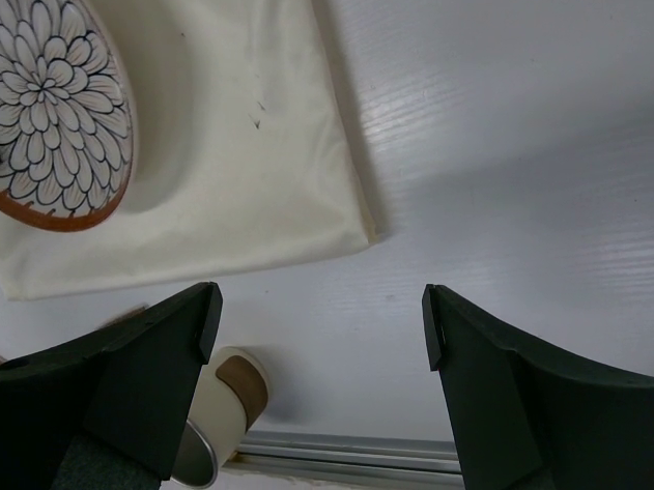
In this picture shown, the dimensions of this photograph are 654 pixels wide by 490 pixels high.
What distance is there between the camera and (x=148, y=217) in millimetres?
340

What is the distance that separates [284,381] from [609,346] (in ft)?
0.77

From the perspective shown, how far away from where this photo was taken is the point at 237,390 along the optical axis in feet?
1.04

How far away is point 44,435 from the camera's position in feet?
0.22

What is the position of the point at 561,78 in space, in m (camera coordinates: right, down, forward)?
(0.112, -0.079, 0.188)

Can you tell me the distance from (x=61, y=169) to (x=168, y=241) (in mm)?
111

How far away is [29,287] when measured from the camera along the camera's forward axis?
463 millimetres

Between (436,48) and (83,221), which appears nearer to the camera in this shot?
(436,48)

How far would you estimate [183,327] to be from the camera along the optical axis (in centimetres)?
12.4

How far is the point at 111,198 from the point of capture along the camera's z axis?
0.31 meters

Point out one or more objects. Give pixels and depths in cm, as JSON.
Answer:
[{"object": "table", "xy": [492, 203], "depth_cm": 22.2}, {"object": "cup", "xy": [218, 404], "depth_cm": 29.8}]

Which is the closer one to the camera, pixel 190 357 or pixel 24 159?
pixel 190 357

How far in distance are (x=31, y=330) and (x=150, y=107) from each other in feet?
1.22

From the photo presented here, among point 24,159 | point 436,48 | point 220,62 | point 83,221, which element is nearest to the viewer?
point 436,48

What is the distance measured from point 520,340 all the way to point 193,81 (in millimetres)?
262

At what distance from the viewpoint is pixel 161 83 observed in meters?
0.28

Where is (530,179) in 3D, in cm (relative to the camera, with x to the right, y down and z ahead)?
(10.7, -3.4, 21.0)

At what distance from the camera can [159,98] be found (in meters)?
0.29
